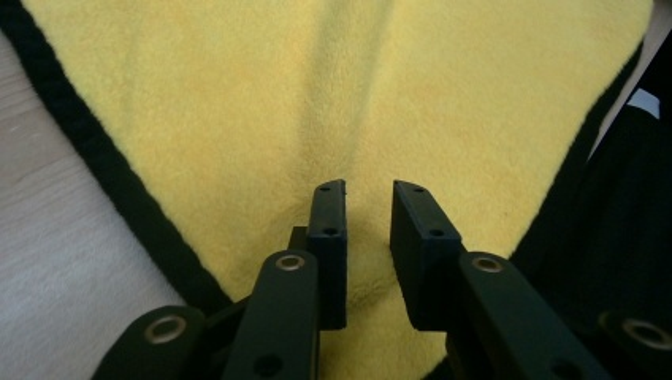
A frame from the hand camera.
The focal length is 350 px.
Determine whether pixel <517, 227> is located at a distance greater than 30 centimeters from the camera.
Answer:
no
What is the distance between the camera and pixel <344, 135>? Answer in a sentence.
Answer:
It's about 15.0 centimeters away.
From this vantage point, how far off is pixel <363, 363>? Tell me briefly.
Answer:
11.7 centimeters.
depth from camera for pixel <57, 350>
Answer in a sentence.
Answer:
It's about 9.9 centimeters away.
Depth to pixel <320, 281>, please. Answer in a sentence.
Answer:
It's 7.7 centimeters away.
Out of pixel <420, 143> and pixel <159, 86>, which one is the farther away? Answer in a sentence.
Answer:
Pixel <420, 143>, it's more distant.
